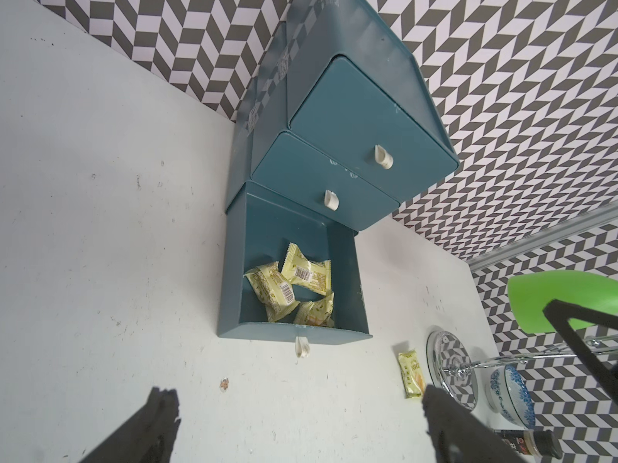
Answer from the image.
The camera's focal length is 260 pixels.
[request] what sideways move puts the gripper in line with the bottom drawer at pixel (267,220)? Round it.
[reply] left by 1 in
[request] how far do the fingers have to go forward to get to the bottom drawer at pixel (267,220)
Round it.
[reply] about 12 in
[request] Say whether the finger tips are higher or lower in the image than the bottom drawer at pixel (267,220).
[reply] lower
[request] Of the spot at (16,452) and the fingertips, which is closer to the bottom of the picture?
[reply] the spot at (16,452)
